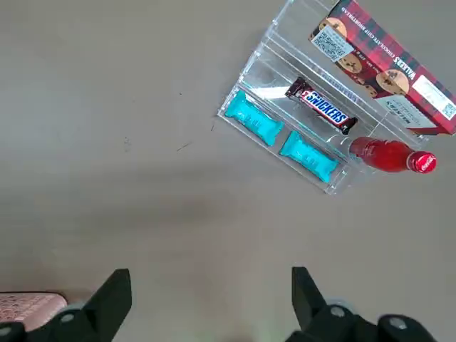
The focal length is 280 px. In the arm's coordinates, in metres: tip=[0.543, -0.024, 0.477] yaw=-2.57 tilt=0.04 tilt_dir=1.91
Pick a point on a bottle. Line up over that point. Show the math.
Bottle: pixel (390, 156)
Where the gripper would land: (227, 164)
Offset right in the image ≈ 0.251 m
Offset up in the image ≈ 0.035 m
Image right, in the arm's axes = (cos(yaw), sin(yaw)) = (cos(-2.57), sin(-2.57)) = (-0.841, -0.541)
Image up, in the arm's axes = (-sin(yaw), cos(yaw)) = (0.541, -0.841)
Move = offset right × image right + offset up × image up = 0.251 × (-0.841, -0.541) + 0.035 × (0.541, -0.841) = (-0.192, -0.165) m
New position = tip + move = (0.543, -0.024) + (-0.192, -0.165) = (0.351, -0.189) m
Distance to move = √((-0.192)² + (-0.165)²) = 0.253 m
Lined up to begin with (within 0.02 m)? 0.253 ≥ 0.02, so no
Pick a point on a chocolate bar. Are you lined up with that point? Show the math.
Chocolate bar: pixel (300, 92)
Where the gripper would land: (227, 164)
Offset right in the image ≈ 0.136 m
Offset up in the image ≈ 0.143 m
Image right, in the arm's axes = (cos(yaw), sin(yaw)) = (cos(-2.57), sin(-2.57)) = (-0.841, -0.541)
Image up, in the arm's axes = (-sin(yaw), cos(yaw)) = (0.541, -0.841)
Move = offset right × image right + offset up × image up = 0.136 × (-0.841, -0.541) + 0.143 × (0.541, -0.841) = (-0.037, -0.194) m
New position = tip + move = (0.543, -0.024) + (-0.037, -0.194) = (0.506, -0.218) m
Distance to move = √((-0.037)² + (-0.194)²) = 0.197 m
Lined up (within 0.02 m)? 0.197 ≥ 0.02, so no
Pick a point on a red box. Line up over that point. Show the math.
Red box: pixel (347, 35)
Where the gripper would land: (227, 164)
Offset right in the image ≈ 0.162 m
Offset up in the image ≈ 0.196 m
Image right, in the arm's axes = (cos(yaw), sin(yaw)) = (cos(-2.57), sin(-2.57)) = (-0.841, -0.541)
Image up, in the arm's axes = (-sin(yaw), cos(yaw)) = (0.541, -0.841)
Move = offset right × image right + offset up × image up = 0.162 × (-0.841, -0.541) + 0.196 × (0.541, -0.841) = (-0.030, -0.252) m
New position = tip + move = (0.543, -0.024) + (-0.030, -0.252) = (0.513, -0.276) m
Distance to move = √((-0.030)² + (-0.252)²) = 0.254 m
Lined up to begin with (within 0.02 m)? 0.254 ≥ 0.02, so no
